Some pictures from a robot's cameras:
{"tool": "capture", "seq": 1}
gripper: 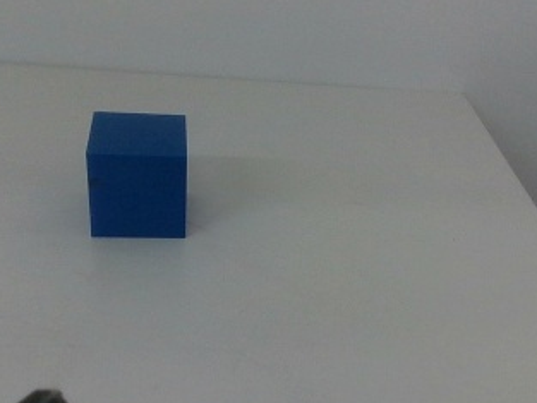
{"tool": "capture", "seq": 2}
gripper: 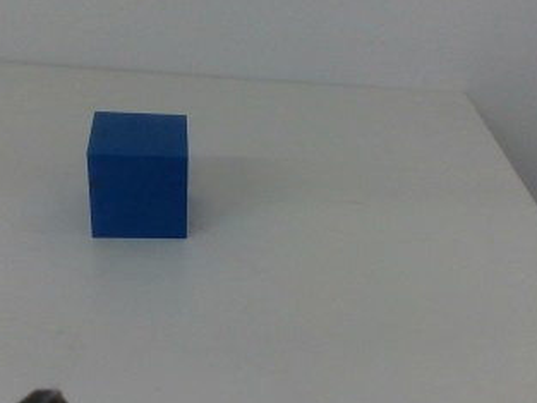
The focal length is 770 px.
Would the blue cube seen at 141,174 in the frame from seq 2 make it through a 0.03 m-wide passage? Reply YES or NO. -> NO
